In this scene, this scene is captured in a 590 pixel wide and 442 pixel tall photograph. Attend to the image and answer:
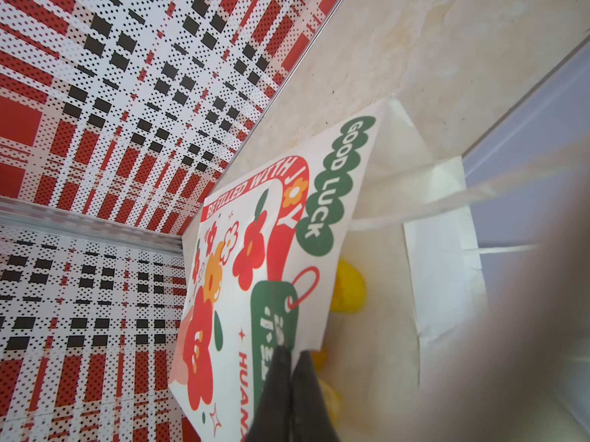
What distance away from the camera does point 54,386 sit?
1.196ft

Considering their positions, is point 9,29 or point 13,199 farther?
point 13,199

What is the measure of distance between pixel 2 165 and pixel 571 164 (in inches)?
29.28

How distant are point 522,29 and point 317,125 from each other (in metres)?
0.23

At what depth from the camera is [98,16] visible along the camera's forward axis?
357mm

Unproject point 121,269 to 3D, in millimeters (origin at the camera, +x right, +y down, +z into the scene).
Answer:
(-386, 101, 547)

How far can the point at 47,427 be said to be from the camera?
0.34 m

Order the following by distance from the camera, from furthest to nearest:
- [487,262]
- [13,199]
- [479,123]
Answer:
[13,199]
[479,123]
[487,262]

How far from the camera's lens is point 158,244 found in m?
0.63

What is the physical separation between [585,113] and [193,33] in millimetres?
503

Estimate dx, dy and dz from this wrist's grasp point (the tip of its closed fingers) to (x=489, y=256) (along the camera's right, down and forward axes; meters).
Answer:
(0.154, -0.024, 0.102)

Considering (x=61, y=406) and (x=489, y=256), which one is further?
(x=61, y=406)

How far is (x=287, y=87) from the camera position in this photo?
46.9 cm

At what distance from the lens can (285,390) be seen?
7.1 cm

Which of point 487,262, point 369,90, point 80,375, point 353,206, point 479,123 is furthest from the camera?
point 80,375

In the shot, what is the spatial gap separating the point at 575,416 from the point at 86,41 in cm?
64.3

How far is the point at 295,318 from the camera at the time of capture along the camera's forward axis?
0.293ft

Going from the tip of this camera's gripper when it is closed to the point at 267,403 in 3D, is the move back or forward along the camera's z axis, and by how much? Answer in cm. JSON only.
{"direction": "back", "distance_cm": 2.8}

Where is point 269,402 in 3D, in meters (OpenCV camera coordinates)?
(-0.007, 0.045, 0.067)

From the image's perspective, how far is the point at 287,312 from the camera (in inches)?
3.65

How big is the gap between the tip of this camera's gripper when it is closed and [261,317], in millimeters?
20

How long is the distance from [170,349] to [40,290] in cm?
24.3

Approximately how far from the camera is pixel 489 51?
238mm

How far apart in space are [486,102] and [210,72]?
443mm

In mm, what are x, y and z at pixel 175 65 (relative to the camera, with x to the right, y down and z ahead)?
(-213, -260, 437)

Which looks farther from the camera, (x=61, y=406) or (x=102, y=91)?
(x=102, y=91)

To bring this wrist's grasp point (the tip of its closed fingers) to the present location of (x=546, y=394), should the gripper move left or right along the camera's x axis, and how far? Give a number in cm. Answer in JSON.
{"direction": "right", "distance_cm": 16.2}
